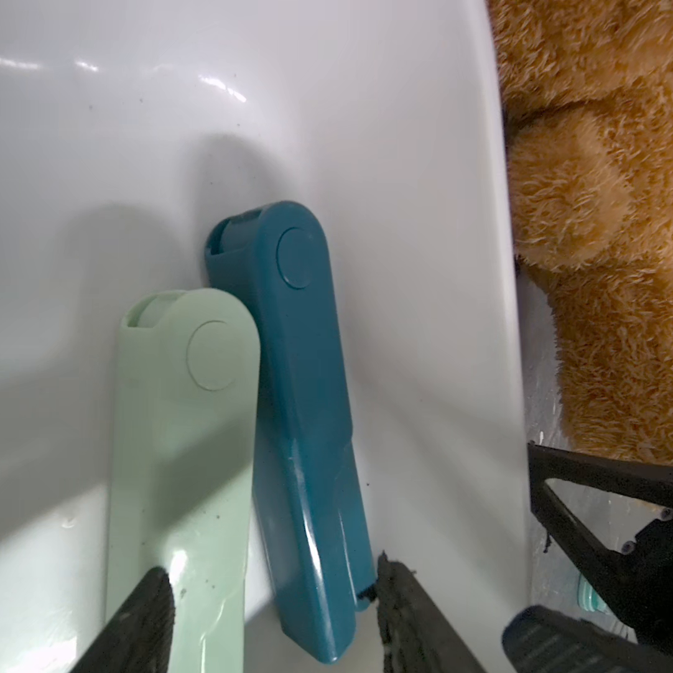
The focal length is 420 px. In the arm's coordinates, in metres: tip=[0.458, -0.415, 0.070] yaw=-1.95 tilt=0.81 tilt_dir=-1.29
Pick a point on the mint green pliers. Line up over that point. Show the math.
Mint green pliers: at (179, 420)
Where the gripper would land: (238, 567)
Offset right in the image ≈ -0.017 m
Offset up in the image ≈ 0.037 m
Image right, in the arm's axes = (cos(yaw), sin(yaw)) = (cos(-1.95), sin(-1.95)) = (-0.370, -0.929)
Image up, in the arm's axes = (-sin(yaw), cos(yaw)) = (0.929, -0.370)
Move = offset right × image right + offset up × image up = -0.017 × (-0.370, -0.929) + 0.037 × (0.929, -0.370) = (0.041, 0.002) m
New position = tip + move = (0.458, -0.415) + (0.041, 0.002) = (0.499, -0.413) m
Length of the move = √(0.041² + 0.002²) = 0.041 m
Lined up already (within 0.02 m)? 0.041 ≥ 0.02, so no
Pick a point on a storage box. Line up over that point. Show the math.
Storage box: at (5, 61)
Where the gripper would land: (238, 567)
Offset right in the image ≈ -0.048 m
Offset up in the image ≈ 0.109 m
Image right, in the arm's axes = (cos(yaw), sin(yaw)) = (cos(-1.95), sin(-1.95)) = (-0.370, -0.929)
Image up, in the arm's axes = (-sin(yaw), cos(yaw)) = (0.929, -0.370)
Move = offset right × image right + offset up × image up = -0.048 × (-0.370, -0.929) + 0.109 × (0.929, -0.370) = (0.119, 0.004) m
New position = tip + move = (0.458, -0.415) + (0.119, 0.004) = (0.577, -0.411) m
Length of the move = √(0.119² + 0.004²) = 0.119 m
Lined up already (within 0.02 m)? 0.119 ≥ 0.02, so no
